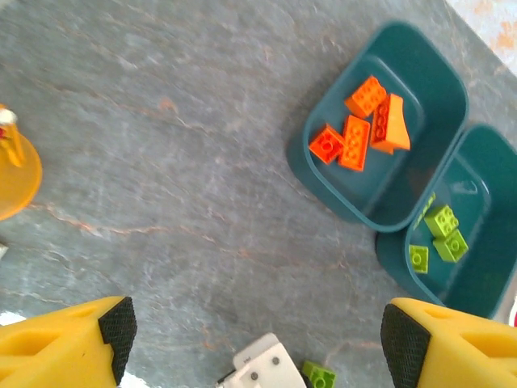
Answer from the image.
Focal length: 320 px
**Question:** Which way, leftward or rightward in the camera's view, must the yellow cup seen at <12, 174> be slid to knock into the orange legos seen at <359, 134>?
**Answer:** rightward

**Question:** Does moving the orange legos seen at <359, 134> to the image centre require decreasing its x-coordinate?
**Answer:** yes

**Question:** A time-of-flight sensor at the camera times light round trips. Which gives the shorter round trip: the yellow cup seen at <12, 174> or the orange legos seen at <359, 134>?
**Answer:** the yellow cup

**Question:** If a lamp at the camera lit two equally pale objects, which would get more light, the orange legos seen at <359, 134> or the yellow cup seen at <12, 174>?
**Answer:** the yellow cup

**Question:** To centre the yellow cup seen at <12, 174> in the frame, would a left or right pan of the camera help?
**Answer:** left

